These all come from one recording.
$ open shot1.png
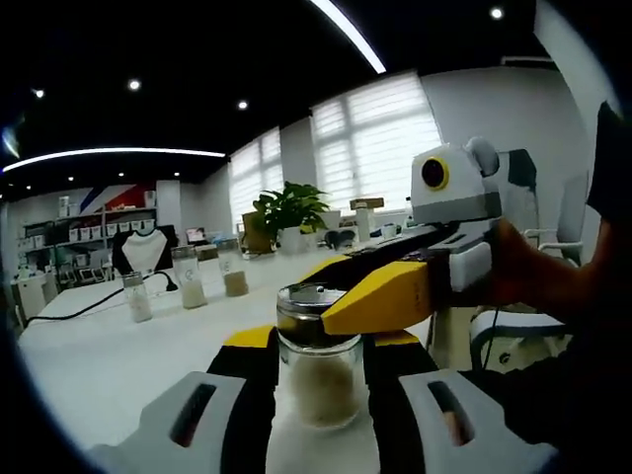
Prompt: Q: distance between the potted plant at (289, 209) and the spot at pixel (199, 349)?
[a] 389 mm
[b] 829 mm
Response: b

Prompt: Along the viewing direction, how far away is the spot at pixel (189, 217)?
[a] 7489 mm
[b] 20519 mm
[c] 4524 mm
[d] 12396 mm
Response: c

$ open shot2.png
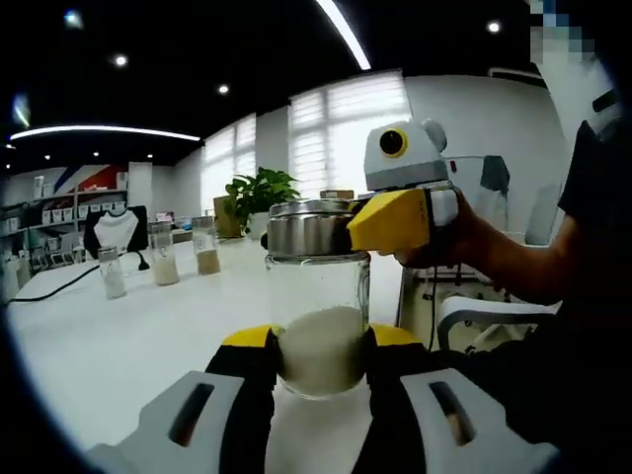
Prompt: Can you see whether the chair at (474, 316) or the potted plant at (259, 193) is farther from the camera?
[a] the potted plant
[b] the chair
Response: a

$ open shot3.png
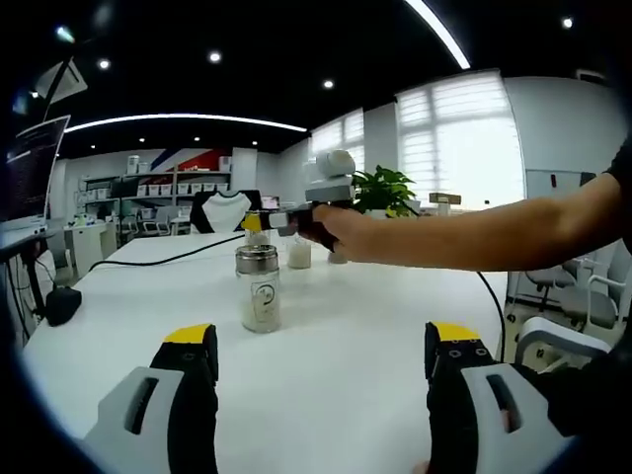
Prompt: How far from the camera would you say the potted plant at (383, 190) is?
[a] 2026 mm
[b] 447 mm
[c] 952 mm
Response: c

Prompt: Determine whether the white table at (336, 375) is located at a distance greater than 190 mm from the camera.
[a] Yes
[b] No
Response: b

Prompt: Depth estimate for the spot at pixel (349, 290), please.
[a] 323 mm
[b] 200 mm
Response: a

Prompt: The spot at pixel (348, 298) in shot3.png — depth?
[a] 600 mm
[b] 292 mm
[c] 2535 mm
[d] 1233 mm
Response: b

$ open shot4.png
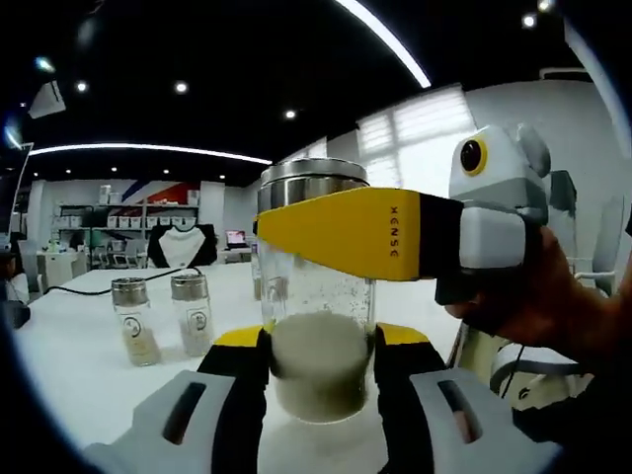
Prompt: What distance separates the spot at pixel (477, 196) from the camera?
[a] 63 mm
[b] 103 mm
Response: b

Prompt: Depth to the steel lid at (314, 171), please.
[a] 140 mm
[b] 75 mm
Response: b

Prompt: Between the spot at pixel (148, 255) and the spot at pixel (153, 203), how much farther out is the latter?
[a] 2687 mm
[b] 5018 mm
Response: a

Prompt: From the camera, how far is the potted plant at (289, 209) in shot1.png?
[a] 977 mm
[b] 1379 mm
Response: a

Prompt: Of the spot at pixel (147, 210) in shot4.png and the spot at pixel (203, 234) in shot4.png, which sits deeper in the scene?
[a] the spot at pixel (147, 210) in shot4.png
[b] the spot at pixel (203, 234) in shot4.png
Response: a

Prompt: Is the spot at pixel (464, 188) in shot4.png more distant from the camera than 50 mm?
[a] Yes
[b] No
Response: a

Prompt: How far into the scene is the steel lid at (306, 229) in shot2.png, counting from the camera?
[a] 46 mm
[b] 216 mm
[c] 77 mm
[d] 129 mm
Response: c

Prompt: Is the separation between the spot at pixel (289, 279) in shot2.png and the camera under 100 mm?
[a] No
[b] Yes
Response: b

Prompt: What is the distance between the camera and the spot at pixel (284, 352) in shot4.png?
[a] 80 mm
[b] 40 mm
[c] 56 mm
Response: a

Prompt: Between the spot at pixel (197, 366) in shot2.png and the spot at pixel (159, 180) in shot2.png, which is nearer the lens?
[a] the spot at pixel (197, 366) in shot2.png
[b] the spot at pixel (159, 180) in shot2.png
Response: a

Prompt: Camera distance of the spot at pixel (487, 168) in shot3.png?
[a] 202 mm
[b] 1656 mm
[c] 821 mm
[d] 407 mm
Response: b

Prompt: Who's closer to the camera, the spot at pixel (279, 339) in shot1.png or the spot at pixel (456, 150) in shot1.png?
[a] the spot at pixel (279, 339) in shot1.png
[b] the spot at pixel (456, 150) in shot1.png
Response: a

